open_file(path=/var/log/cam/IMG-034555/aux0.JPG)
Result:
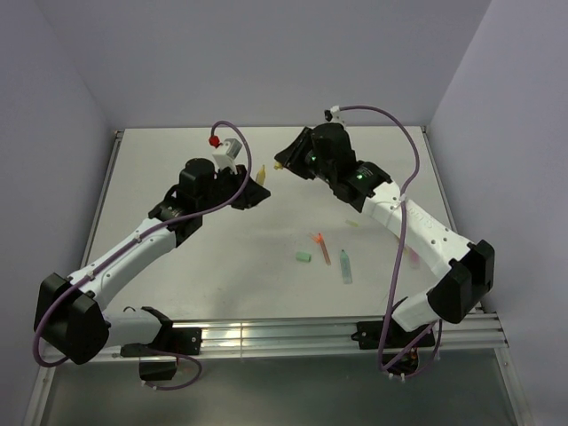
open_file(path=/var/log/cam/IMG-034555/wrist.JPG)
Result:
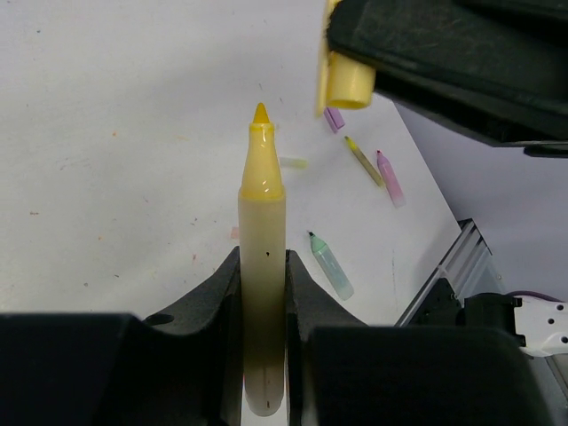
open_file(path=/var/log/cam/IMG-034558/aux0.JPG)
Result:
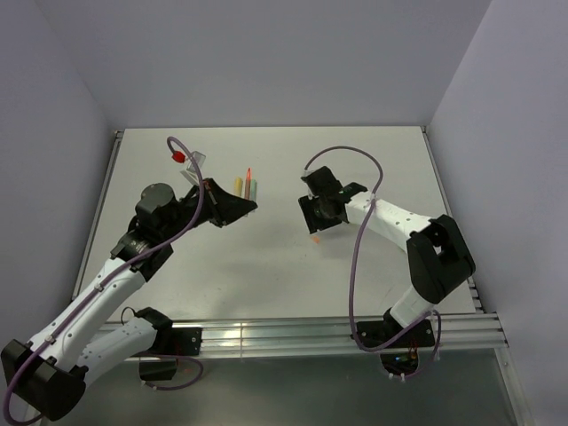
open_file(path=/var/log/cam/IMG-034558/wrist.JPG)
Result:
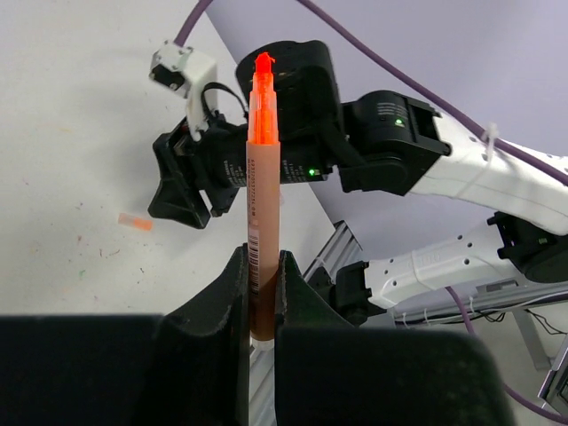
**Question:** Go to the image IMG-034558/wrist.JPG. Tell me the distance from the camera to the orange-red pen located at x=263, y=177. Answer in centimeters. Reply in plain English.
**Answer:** The orange-red pen located at x=263, y=177 sits about 11 centimeters away.

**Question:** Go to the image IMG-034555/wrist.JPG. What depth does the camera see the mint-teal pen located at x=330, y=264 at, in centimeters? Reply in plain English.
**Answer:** Roughly 46 centimeters from the viewpoint.

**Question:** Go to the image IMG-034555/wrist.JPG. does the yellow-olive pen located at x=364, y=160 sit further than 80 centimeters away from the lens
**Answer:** no

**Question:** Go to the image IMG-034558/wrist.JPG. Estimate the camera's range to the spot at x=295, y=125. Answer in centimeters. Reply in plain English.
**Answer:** The depth is 27 centimeters.

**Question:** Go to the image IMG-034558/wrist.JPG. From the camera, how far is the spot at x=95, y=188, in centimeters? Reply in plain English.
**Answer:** Maybe 42 centimeters.

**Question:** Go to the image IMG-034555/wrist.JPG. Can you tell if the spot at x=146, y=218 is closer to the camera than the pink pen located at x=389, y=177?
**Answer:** yes

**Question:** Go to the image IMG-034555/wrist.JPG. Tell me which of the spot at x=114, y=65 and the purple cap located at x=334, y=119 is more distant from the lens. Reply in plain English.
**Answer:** The purple cap located at x=334, y=119 is farther.

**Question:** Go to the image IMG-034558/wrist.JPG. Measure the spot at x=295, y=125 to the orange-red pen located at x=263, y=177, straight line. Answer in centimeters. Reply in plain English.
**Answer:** That's roughly 17 centimeters.

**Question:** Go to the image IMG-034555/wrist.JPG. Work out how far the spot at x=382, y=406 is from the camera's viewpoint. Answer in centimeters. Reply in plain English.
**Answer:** About 3 centimeters.

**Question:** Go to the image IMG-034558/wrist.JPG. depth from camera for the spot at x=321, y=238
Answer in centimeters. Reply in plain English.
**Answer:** About 76 centimeters.

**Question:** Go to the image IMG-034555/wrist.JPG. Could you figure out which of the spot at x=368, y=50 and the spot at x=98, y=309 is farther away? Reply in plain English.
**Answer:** Probably the spot at x=98, y=309.

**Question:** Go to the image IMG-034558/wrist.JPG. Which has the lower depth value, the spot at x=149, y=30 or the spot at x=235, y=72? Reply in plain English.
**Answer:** The spot at x=235, y=72 is closer to the camera.

